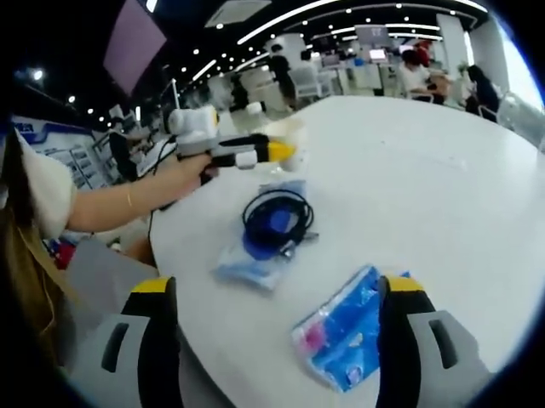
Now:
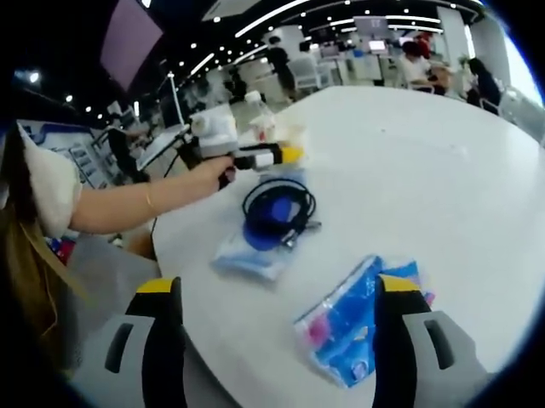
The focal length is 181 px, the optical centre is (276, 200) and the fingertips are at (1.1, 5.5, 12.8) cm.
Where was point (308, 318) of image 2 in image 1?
[305, 325]
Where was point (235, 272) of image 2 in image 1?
[234, 281]
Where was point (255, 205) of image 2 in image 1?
[254, 216]
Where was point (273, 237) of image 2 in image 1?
[272, 247]
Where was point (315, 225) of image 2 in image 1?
[312, 236]
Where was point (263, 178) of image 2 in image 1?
[263, 189]
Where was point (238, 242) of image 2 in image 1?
[237, 252]
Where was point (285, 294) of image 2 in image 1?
[283, 303]
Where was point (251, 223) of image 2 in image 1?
[250, 233]
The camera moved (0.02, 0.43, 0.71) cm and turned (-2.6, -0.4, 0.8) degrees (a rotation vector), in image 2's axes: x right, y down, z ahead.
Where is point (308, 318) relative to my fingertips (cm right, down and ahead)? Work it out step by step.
In image 1: (305, 325)
Lens distortion: too large to triangulate
Depth ~ 16.7 cm
Right of the camera ~ 3.6 cm
Down from the camera ~ 13.1 cm
From the fingertips = (right, down, depth) - fingertips = (3.6, 13.1, 16.7) - (1.1, 5.5, 12.8) = (2.5, 7.6, 3.9) cm
Between the fingers? no
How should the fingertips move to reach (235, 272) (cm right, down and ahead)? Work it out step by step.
In image 1: (234, 281)
Lens distortion: small
Without the rotation = (234, 281) rotated by (2.6, 0.4, -0.8) degrees = (237, 272)
Parallax in x = 237 - 235 = 2 px, too small to triangulate
Depth ~ 24.4 cm
Right of the camera ~ -5.9 cm
Down from the camera ~ 10.6 cm
From the fingertips = (right, down, depth) - fingertips = (-5.9, 10.6, 24.4) - (1.1, 5.5, 12.8) = (-7.0, 5.1, 11.6) cm
Between the fingers? no
